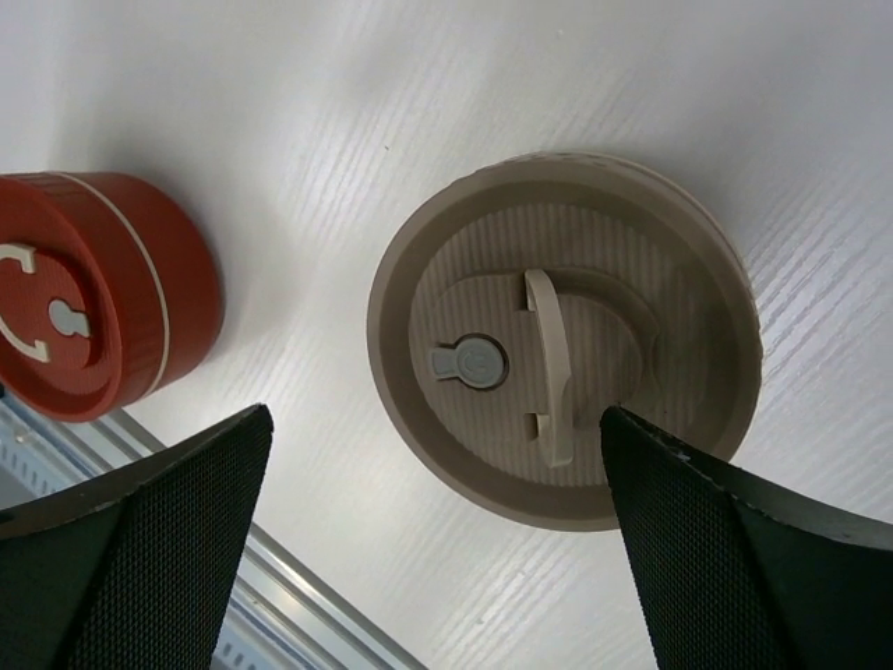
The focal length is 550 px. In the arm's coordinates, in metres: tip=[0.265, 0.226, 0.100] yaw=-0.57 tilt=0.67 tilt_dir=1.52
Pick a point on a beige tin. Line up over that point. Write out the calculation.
Beige tin: at (565, 335)
Where the gripper would land: (463, 382)
Offset right in the picture ≈ 0.032 m
Offset up in the picture ≈ 0.023 m
Picture right, in the arm's axes = (cos(yaw), sin(yaw)) = (cos(-0.57), sin(-0.57)) = (0.842, -0.540)
Picture up, in the arm's axes = (-sin(yaw), cos(yaw)) = (0.540, 0.842)
Move = offset right * picture right + offset up * picture up = 0.032 * (0.842, -0.540) + 0.023 * (0.540, 0.842) = (0.039, 0.002) m
Goal = tip + move = (0.265, 0.226) + (0.039, 0.002) = (0.304, 0.228) m
Distance to move = sqrt(0.039^2 + 0.002^2) = 0.039 m
Lined up before moving (within 0.02 m)? 0.039 >= 0.02, so no
